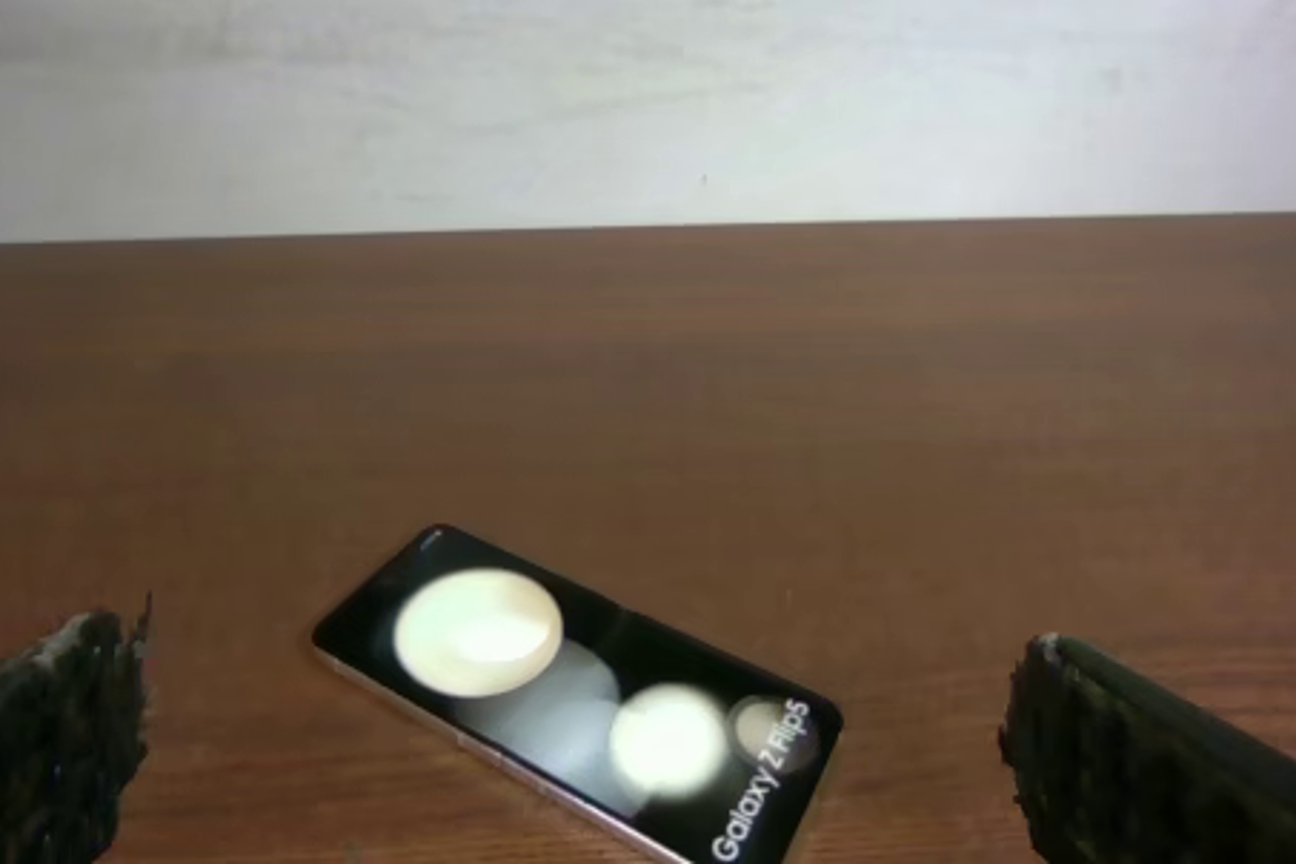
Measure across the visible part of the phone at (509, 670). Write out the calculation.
Physical size ≈ 16.9 cm
Opposite edges: (349, 597), (806, 807)
Size in the image = sqrt((806 - 349)^2 + (807 - 597)^2) = 503 px
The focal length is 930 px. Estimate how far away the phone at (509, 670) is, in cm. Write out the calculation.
Distance = focal length * physical size / size in the image = 930 * 16.9 / 503 = 31.2 cm
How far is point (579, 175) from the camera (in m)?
0.609
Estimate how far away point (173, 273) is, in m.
0.564
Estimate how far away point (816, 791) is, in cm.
27.1
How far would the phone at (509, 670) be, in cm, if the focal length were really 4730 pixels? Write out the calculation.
Distance = focal length * physical size / size in the image = 4730 * 16.9 / 503 = 158.9 cm
